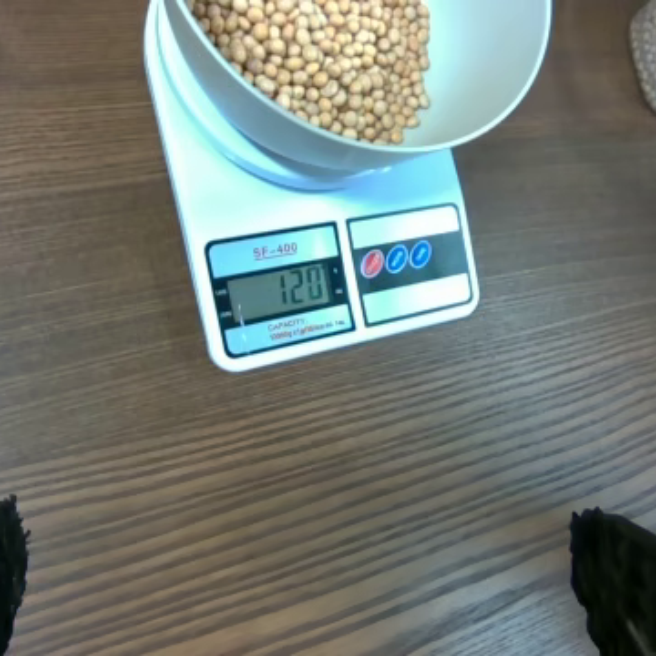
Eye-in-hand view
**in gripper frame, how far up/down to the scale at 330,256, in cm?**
down 2.5

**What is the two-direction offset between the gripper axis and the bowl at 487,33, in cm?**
right 8.1, up 7.5

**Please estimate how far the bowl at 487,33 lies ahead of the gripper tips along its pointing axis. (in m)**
0.239

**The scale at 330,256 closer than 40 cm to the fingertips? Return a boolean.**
True

